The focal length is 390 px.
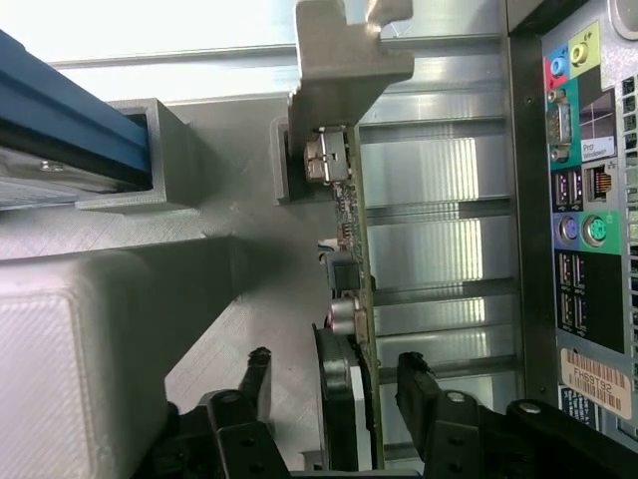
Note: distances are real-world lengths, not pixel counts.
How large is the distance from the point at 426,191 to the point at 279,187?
3.07 inches

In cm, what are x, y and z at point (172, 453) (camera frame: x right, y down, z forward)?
(-3.1, 4.5, 8.3)

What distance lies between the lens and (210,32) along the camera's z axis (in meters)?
0.183

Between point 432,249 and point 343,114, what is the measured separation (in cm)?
12.0

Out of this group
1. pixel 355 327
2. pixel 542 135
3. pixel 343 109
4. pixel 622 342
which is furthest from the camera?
pixel 542 135

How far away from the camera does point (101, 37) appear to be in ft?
0.596

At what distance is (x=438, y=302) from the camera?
0.633ft

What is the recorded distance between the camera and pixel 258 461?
0.076m

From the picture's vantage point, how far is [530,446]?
87 millimetres

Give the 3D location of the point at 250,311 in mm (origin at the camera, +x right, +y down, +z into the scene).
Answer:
(-32, 32, 184)

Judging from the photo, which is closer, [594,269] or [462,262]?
[594,269]

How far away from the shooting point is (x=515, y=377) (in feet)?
0.638

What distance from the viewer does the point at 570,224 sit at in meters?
0.165

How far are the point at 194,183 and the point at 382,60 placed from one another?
131 millimetres

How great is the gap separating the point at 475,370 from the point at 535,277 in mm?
55

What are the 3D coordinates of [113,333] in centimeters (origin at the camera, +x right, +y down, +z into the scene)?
(-2.5, 1.1, 4.7)

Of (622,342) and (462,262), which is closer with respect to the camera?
(622,342)

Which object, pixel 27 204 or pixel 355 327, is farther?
pixel 27 204

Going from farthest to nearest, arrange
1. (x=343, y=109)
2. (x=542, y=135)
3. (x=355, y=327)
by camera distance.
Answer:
(x=542, y=135)
(x=355, y=327)
(x=343, y=109)

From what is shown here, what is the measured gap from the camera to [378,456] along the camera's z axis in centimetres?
11.4

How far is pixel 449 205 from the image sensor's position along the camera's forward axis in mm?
192

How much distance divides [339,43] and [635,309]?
0.142 metres

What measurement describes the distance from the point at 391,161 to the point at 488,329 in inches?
3.81
